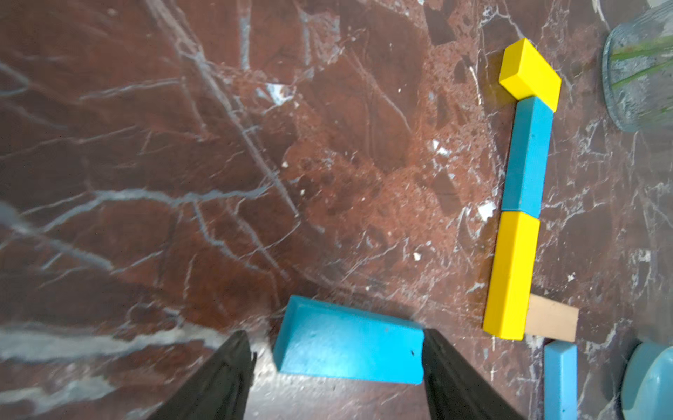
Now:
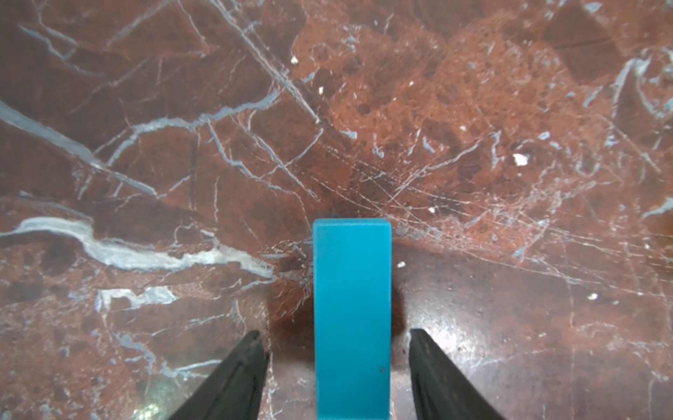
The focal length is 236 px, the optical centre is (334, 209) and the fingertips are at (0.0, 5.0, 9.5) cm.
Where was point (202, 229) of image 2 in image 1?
[166, 307]
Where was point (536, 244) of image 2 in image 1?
[421, 310]
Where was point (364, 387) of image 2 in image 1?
out of view
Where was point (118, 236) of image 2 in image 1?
[36, 318]
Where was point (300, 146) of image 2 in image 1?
[280, 233]
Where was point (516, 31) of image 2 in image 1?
[420, 179]
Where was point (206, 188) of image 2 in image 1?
[179, 265]
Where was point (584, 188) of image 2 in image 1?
[444, 275]
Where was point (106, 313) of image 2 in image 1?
out of view
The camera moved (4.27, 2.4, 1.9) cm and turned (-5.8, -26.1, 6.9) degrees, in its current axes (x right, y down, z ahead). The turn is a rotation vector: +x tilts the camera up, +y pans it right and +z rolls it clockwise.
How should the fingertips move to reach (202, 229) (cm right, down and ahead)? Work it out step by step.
In image 1: (166, 307)
Lens distortion: small
With the camera's turn undone = (166, 307) rotated by (5.8, 26.1, -6.9) degrees = (306, 276)
Disparity in x = 306 − 202 = 104 px
Pixels from centre = 306 − 334 = -28 px
Depth = (focal length × move right − pixels from centre × move ahead) ÷ disparity = (236 × 4.27 − (-28) × 1.9) ÷ 104 = (1007.72 − (-53.2)) ÷ 104 = 1060.92 ÷ 104 = 10.2 cm
Right of the camera = (x − centre x) × depth ÷ focal length = (202 − 334) × 10.2 ÷ 236 = -5.7 cm
Down from the camera = (y − centre y) × depth ÷ focal length = (229 − 209) × 10.2 ÷ 236 = 0.9 cm
From the fingertips = (right, down, depth) − fingertips = (-5.7, 0.9, 10.2) − (0.0, 5.0, 9.5) = (-5.7, -4.1, 0.7) cm
Would the fingertips close on that exact spot? no
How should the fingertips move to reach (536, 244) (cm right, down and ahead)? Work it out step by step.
In image 1: (421, 310)
Lens distortion: small
With the camera's turn undone = (421, 310) rotated by (5.8, 26.1, -6.9) degrees = (589, 291)
Disparity in x = 589 − 536 = 53 px
Pixels from centre = 589 − 334 = 255 px
Depth = (focal length × move right − pixels from centre × move ahead) ÷ disparity = (236 × 4.27 − 255 × 1.9) ÷ 53 = (1007.72 − 484.5) ÷ 53 = 523.22 ÷ 53 = 9.9 cm
Right of the camera = (x − centre x) × depth ÷ focal length = (536 − 334) × 9.9 ÷ 236 = 8.5 cm
Down from the camera = (y − centre y) × depth ÷ focal length = (244 − 209) × 9.9 ÷ 236 = 1.5 cm
From the fingertips = (right, down, depth) − fingertips = (8.5, 1.5, 9.9) − (0.0, 5.0, 9.5) = (8.5, -3.5, 0.4) cm
Would the fingertips close on that exact spot? no
